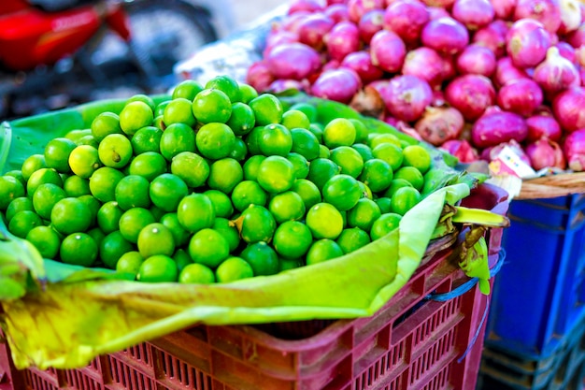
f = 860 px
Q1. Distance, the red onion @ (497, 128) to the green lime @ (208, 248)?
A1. ~0.538 meters

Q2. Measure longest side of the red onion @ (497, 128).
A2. ~0.073 meters

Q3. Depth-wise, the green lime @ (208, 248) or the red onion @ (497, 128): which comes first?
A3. the green lime

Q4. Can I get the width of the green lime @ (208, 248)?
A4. ~0.037 meters

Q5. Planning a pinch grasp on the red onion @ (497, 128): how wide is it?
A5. ~0.047 meters

